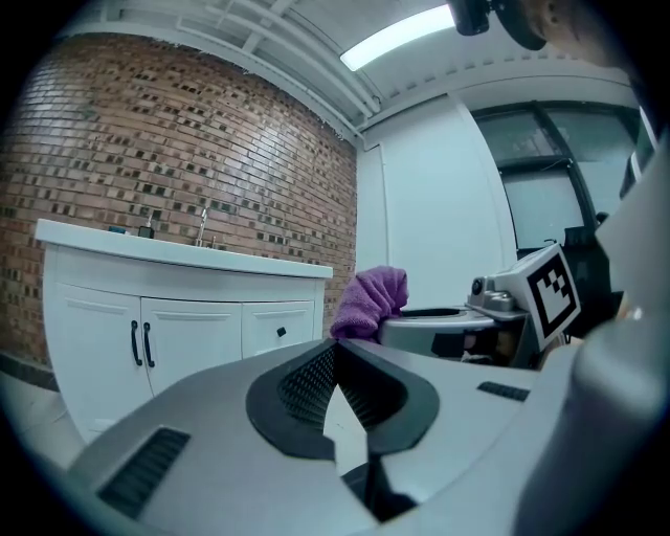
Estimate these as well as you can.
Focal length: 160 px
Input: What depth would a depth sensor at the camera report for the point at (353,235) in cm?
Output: roughly 167.2 centimetres
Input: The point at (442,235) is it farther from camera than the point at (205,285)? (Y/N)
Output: Y
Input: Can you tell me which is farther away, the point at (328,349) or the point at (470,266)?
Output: the point at (470,266)
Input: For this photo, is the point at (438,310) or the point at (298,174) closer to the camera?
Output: the point at (438,310)
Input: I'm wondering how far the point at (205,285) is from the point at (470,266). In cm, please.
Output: roughly 154.0 centimetres
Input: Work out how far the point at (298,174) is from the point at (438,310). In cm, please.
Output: roughly 135.1 centimetres
